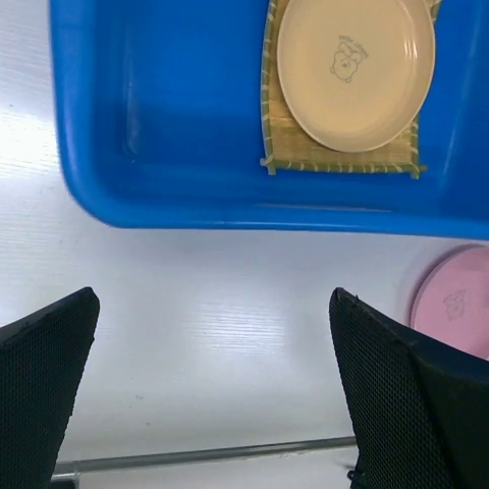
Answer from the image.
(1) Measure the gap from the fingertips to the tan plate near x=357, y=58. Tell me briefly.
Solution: I estimate 0.41m.
